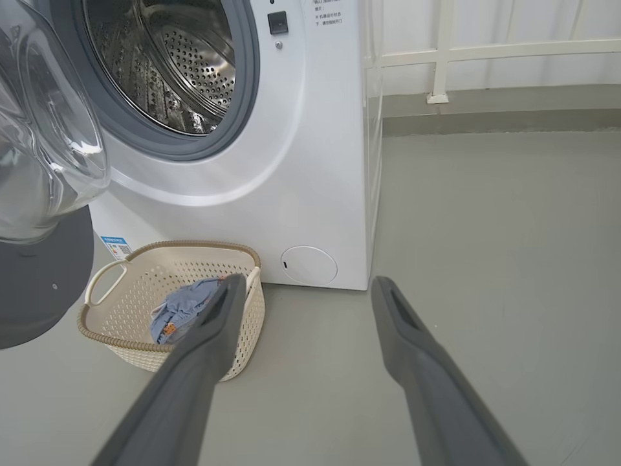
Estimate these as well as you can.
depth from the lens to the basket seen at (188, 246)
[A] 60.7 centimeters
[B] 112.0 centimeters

A

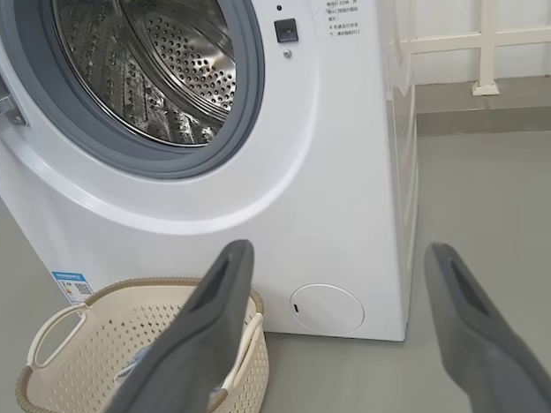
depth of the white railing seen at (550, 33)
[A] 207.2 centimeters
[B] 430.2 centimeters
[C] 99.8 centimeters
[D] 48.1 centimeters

C

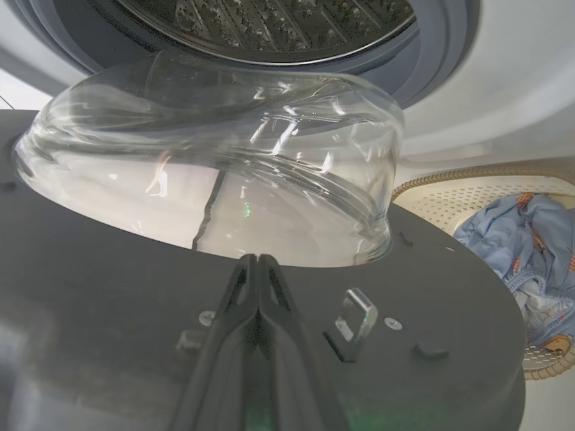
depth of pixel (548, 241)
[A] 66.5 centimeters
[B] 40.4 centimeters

B

